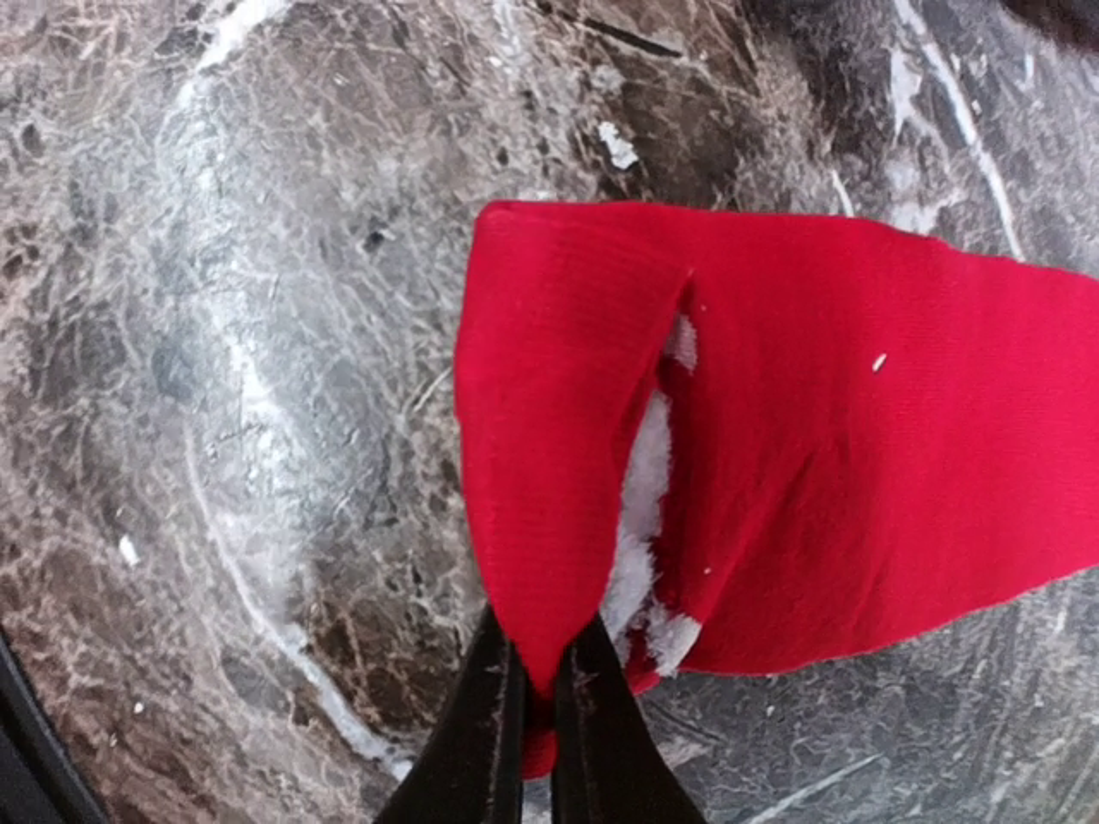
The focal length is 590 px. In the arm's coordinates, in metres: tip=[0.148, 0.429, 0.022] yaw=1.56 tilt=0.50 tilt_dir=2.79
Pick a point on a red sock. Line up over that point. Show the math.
Red sock: at (871, 393)
Going straight down, the gripper lands at: (527, 588)
Error right in the picture ≈ 0.057 m
Error up in the picture ≈ 0.033 m
Picture right, in the arm's axes = (cos(yaw), sin(yaw)) = (cos(1.56), sin(1.56)) = (0.011, 1.000)
Picture up, in the arm's axes = (-sin(yaw), cos(yaw)) = (-1.000, 0.011)
Move = error right × picture right + error up × picture up = 0.057 × (0.011, 1.000) + 0.033 × (-1.000, 0.011) = (-0.032, 0.057) m
Target = tip + move = (0.148, 0.429) + (-0.032, 0.057) = (0.116, 0.486) m
Length of the move = √((-0.032)² + 0.057²) = 0.065 m
Lined up before moving (within 0.02 m)? 0.065 ≥ 0.02, so no
